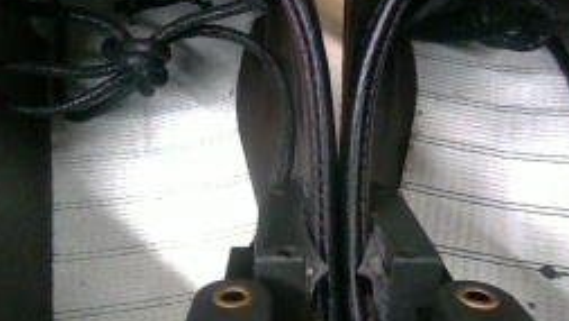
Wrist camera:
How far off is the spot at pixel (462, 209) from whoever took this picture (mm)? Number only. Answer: 187
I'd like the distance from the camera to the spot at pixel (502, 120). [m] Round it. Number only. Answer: 0.19
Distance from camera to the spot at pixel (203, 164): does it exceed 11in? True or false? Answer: false
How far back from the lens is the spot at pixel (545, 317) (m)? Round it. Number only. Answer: 0.17
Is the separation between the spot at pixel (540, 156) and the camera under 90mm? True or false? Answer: false
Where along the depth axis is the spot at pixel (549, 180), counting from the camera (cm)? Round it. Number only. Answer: 19
